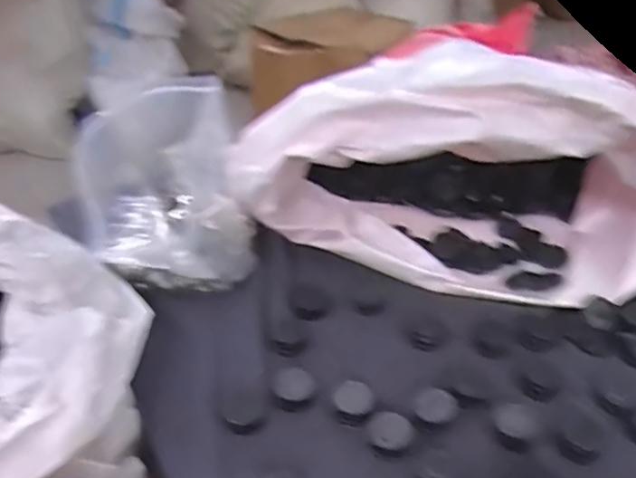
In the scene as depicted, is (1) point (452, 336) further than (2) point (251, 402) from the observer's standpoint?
Yes

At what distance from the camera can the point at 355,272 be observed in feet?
1.981

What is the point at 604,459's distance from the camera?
1.403 feet

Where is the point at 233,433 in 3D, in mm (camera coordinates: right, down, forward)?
(-66, 152, 434)

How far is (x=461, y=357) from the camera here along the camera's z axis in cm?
51.2

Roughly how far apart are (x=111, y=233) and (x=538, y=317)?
439mm

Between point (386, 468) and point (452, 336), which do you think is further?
point (452, 336)

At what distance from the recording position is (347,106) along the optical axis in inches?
21.09

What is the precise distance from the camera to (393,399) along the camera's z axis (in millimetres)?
461

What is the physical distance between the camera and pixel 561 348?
52.4cm

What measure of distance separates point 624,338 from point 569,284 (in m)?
0.074

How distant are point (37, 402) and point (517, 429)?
1.213 ft

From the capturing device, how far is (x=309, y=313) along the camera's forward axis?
0.558 metres

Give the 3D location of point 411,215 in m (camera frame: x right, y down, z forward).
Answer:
(0.115, -0.028, 0.699)

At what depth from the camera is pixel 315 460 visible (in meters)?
0.417

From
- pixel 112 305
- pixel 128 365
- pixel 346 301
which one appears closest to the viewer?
pixel 128 365

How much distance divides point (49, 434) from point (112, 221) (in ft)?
0.833

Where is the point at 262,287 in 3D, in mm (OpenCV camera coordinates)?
(-58, 51, 586)

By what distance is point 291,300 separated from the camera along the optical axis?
1.872ft

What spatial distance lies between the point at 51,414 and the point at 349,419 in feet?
0.732

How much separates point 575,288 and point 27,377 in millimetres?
515

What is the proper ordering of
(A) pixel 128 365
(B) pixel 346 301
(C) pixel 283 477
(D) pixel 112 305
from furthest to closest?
(B) pixel 346 301
(D) pixel 112 305
(A) pixel 128 365
(C) pixel 283 477

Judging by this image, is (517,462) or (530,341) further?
(530,341)
